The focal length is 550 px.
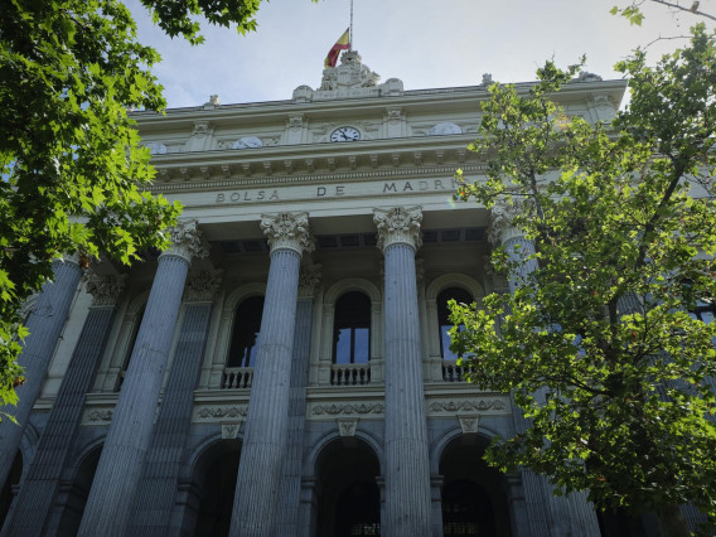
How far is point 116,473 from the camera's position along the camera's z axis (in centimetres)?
1305

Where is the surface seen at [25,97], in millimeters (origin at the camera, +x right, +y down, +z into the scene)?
(-4012, -2064, 6685)

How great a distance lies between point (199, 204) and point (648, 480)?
586 inches

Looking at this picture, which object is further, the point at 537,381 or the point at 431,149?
the point at 431,149

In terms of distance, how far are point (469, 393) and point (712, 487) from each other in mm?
9413

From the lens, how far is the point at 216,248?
19322 millimetres

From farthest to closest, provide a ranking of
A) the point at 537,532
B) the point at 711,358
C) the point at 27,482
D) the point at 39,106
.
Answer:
the point at 27,482, the point at 537,532, the point at 711,358, the point at 39,106

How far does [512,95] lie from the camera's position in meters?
10.6

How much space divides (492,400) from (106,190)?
39.2 ft

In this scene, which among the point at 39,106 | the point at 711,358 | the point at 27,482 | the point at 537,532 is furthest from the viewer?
the point at 27,482

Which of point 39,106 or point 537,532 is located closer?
point 39,106

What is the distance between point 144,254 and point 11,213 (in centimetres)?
1300

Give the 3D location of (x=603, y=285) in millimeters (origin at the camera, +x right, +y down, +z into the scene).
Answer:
(3688, 255, 8252)

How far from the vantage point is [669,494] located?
21.8 feet

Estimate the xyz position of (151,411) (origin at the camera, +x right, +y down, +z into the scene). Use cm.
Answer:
(-534, 371, 1431)

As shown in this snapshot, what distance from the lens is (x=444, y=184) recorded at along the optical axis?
17.2 meters

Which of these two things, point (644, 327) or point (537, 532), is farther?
point (537, 532)

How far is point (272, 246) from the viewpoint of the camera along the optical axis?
16959 millimetres

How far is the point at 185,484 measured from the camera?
15.4 metres

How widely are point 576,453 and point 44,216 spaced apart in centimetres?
810

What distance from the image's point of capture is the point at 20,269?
7314 mm

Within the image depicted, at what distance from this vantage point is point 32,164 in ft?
23.5

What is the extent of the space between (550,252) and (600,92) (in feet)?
42.6
